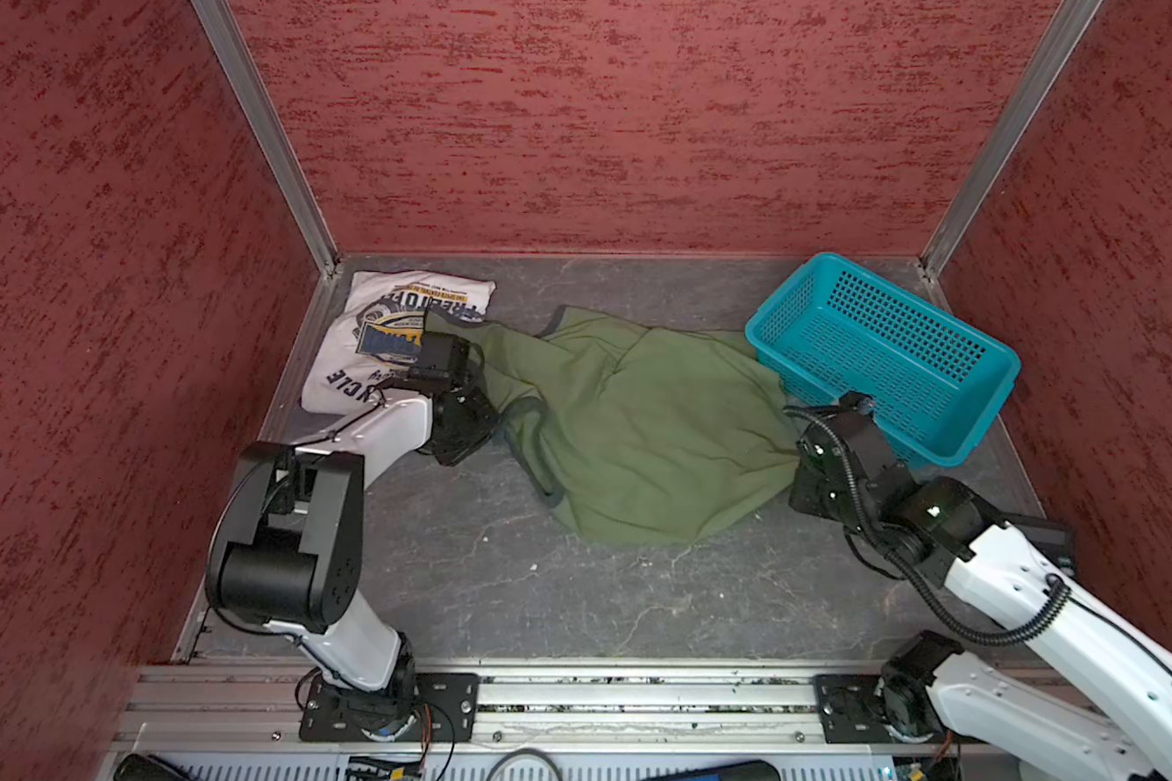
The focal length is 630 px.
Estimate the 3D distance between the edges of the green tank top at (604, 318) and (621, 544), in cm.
37.3
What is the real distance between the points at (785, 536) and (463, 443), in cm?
46.9
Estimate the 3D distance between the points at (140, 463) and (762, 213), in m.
1.025
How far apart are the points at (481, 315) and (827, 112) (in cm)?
67.6
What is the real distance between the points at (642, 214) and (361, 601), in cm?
81.2
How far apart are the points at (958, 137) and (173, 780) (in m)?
1.390
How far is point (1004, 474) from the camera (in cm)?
98.5
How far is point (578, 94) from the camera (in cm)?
99.2
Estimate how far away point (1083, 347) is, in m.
0.897
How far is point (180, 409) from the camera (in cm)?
84.5
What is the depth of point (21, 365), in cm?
61.0
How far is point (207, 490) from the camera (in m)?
0.904
